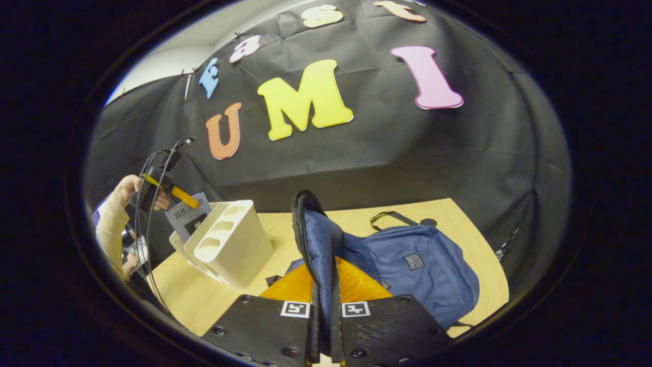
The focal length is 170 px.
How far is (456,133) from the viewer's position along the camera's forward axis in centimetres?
36.5

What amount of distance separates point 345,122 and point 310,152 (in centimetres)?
17.4

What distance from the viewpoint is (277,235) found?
21.01 inches

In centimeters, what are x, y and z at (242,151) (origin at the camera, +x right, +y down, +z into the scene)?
(-39.6, -19.4, 67.6)

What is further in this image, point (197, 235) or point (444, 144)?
point (444, 144)

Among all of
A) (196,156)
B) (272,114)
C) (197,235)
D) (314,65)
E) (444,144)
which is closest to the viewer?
(197,235)

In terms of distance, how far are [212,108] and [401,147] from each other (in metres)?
0.99

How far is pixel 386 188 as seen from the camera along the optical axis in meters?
0.54

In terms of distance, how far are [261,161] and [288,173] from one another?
14.6 centimetres

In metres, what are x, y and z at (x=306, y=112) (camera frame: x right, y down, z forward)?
(-0.071, -0.306, 0.530)

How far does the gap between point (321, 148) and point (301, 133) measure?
103 mm

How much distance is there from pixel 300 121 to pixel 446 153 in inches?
20.76

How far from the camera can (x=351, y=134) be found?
0.50m

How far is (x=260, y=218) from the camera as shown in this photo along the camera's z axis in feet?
2.28

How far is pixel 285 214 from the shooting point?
690mm

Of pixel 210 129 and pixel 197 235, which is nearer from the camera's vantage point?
pixel 197 235

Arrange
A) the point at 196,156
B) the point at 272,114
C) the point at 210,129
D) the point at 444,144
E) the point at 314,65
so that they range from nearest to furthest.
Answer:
the point at 444,144, the point at 314,65, the point at 272,114, the point at 210,129, the point at 196,156

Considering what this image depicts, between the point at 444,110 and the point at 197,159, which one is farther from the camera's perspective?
the point at 197,159

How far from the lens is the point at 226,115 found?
0.65 m

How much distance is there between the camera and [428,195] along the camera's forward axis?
0.52 m

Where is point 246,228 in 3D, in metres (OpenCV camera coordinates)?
(-0.198, 0.114, 0.360)

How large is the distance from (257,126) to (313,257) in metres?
0.69

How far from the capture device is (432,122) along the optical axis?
0.38 meters
